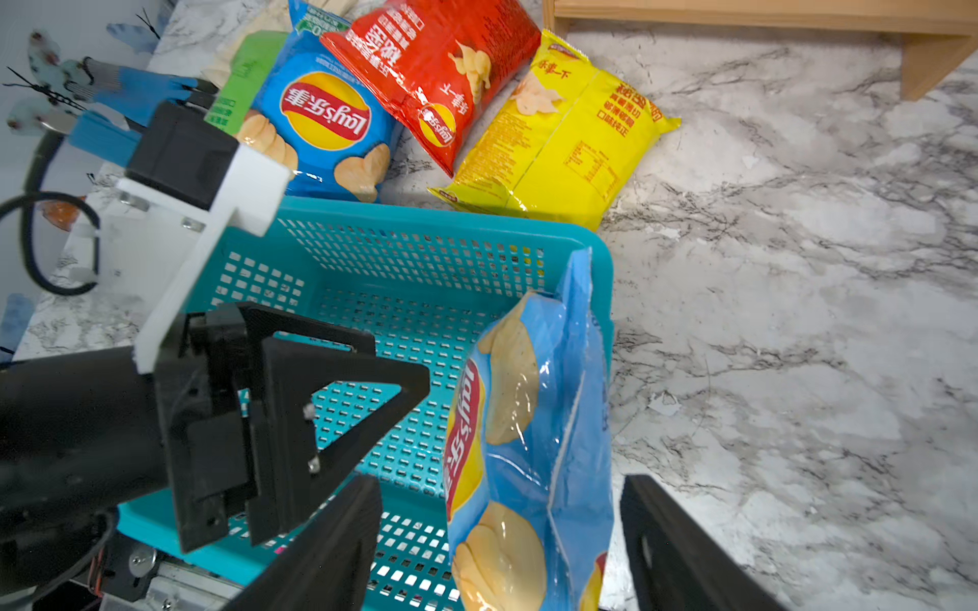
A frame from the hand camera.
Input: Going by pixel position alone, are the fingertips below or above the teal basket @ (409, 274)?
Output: below
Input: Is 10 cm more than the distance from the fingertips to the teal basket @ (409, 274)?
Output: no
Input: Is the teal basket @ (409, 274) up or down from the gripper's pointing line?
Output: down
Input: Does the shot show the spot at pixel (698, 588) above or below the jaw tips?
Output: below
